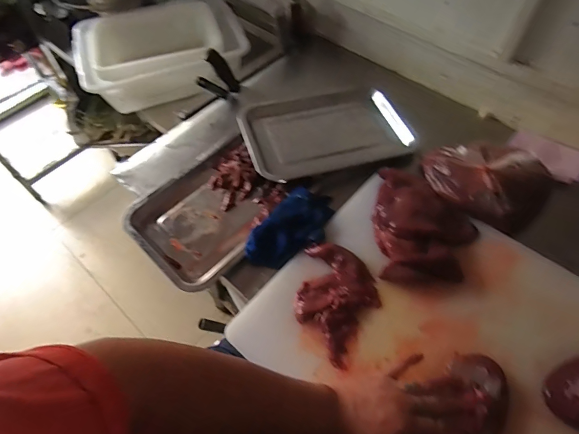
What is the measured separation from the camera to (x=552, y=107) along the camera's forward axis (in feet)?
2.211

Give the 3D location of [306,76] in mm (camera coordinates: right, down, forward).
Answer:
(43, -356, 966)

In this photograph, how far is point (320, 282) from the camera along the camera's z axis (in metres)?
0.559

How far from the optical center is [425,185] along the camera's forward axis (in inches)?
24.75

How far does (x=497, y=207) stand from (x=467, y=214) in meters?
0.044

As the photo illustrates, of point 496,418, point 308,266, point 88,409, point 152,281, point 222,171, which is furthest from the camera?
point 152,281

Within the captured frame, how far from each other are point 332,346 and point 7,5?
60.23 inches

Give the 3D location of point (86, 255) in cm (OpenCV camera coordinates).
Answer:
(-78.3, 14.8, 146.8)

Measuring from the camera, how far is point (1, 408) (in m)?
0.202

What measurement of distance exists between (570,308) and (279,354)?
0.423 m

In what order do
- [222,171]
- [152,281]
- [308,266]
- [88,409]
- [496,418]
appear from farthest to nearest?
[152,281] → [222,171] → [308,266] → [496,418] → [88,409]

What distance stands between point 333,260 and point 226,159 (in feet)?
0.918

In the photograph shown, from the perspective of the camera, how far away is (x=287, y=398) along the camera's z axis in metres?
0.421

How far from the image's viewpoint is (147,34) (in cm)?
96.6

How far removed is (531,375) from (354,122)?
0.515 metres

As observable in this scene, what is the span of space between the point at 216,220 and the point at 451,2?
58.2 cm

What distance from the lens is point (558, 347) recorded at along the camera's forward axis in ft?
1.703

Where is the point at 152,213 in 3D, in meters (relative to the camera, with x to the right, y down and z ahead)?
(-0.234, -0.005, 0.649)

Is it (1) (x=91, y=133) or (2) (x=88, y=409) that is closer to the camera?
(2) (x=88, y=409)

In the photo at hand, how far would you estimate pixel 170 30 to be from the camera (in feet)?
3.222

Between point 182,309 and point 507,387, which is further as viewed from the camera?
point 182,309

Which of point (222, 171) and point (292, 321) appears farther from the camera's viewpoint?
point (222, 171)

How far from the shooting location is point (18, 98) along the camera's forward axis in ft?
5.802
